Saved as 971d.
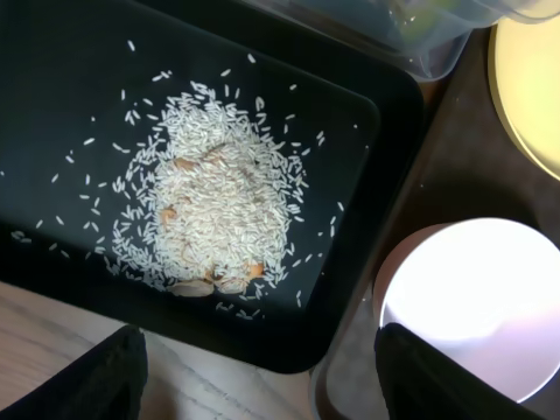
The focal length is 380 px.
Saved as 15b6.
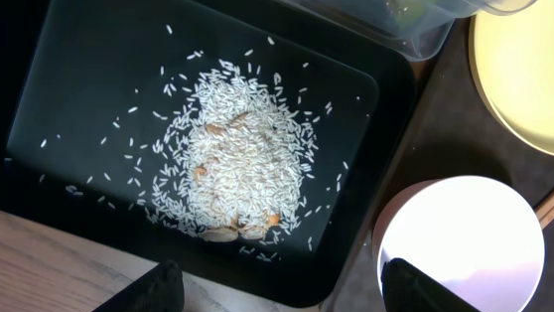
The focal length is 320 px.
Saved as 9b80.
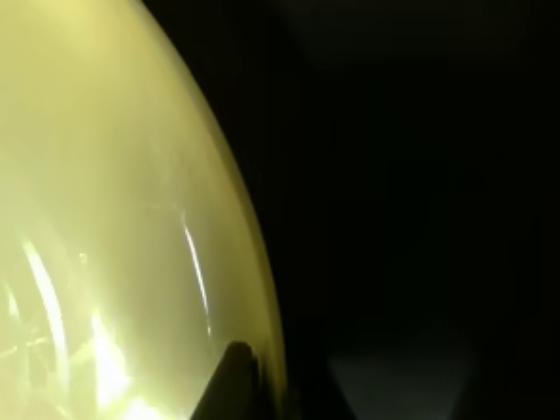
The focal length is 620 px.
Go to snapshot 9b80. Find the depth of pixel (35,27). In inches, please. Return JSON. {"result_in": 3.8}
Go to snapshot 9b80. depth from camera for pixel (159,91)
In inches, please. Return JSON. {"result_in": 3.8}
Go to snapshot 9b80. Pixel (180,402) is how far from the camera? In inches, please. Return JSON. {"result_in": 4.2}
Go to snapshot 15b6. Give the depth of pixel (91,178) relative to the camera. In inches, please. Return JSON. {"result_in": 9.6}
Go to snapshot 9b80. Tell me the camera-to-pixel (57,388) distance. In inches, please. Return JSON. {"result_in": 4.3}
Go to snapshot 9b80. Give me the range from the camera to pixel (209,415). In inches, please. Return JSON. {"result_in": 3.0}
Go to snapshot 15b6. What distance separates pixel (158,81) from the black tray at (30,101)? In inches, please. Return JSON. {"result_in": 3.7}
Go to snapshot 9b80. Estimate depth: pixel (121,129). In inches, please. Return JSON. {"result_in": 3.9}
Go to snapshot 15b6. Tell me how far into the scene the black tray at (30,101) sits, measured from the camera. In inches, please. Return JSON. {"result_in": 9.4}
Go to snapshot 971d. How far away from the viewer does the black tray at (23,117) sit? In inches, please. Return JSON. {"result_in": 8.9}
